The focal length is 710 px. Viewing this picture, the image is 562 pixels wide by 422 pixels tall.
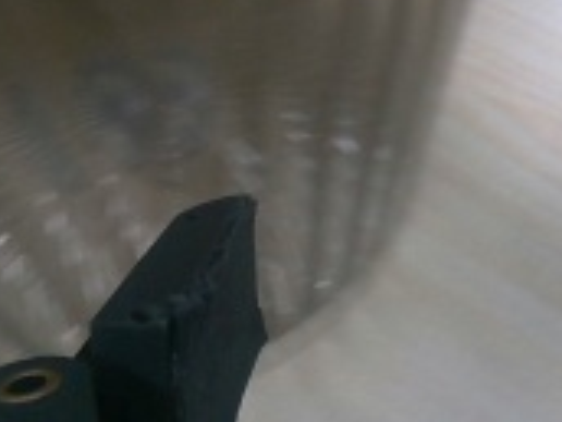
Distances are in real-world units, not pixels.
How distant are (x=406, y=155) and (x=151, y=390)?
0.140 metres

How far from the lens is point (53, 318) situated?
6.63 inches

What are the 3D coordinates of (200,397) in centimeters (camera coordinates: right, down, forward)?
(-0.8, 1.9, 7.4)

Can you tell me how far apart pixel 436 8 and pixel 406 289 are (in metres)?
0.104

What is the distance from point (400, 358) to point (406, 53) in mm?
98

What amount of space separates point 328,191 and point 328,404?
0.183 ft

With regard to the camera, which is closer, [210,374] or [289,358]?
[210,374]

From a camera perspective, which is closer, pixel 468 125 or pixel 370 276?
pixel 370 276

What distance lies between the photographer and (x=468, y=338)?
167 millimetres

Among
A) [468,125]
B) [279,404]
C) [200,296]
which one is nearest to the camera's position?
[200,296]

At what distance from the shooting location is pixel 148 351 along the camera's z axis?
6.9 cm

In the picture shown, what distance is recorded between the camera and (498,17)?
225 millimetres

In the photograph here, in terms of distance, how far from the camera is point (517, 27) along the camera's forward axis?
8.76 inches

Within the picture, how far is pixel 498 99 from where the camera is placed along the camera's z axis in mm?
206

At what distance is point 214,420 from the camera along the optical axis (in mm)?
79

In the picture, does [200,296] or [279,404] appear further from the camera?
[279,404]

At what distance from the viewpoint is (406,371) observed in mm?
164

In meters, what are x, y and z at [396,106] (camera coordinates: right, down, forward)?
(0.034, -0.031, 0.206)

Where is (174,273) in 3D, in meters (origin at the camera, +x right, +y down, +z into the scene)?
(-0.011, 0.007, 0.078)

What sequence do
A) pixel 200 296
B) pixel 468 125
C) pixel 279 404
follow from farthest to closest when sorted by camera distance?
pixel 468 125 → pixel 279 404 → pixel 200 296

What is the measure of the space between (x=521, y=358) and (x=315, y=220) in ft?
0.202

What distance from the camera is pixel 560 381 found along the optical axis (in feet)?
0.527

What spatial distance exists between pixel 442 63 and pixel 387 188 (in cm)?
5.0
